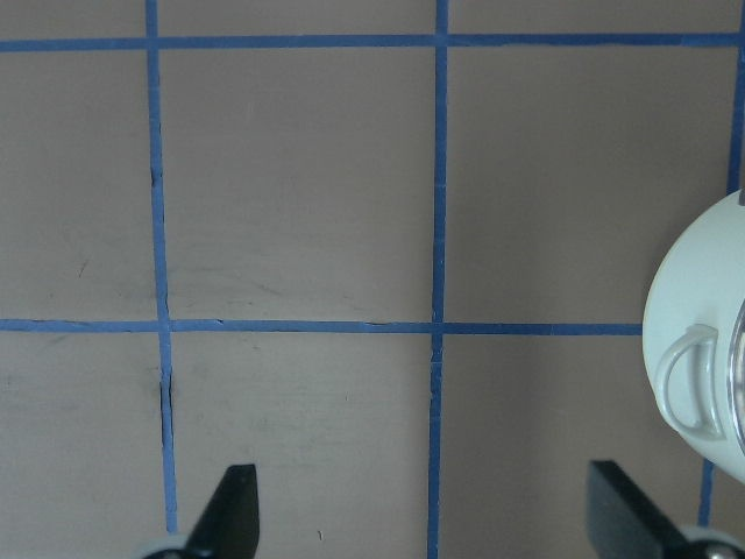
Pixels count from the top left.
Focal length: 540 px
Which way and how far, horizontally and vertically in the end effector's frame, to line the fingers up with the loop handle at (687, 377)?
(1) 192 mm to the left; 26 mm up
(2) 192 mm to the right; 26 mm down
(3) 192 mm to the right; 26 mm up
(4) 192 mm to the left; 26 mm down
2
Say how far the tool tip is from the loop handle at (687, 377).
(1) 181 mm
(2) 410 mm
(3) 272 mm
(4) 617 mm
3
